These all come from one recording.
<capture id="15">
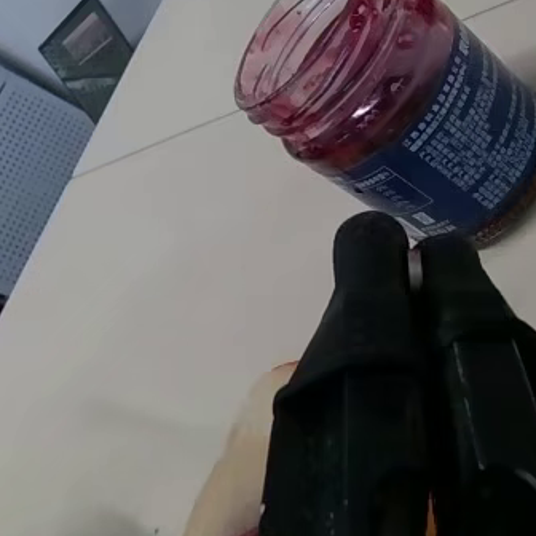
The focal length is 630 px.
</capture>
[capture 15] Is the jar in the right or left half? right
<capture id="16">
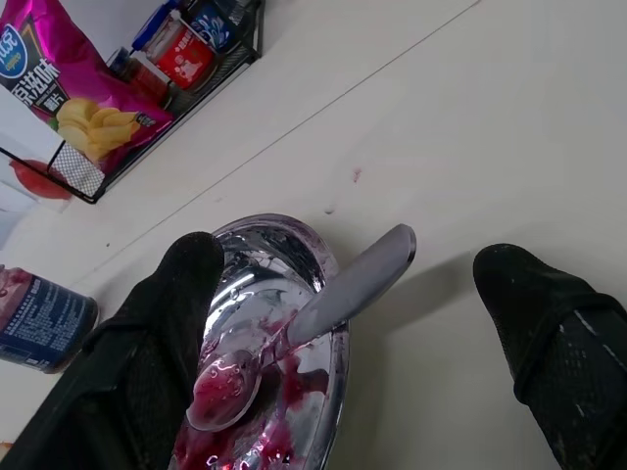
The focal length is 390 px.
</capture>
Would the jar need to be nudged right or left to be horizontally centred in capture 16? right
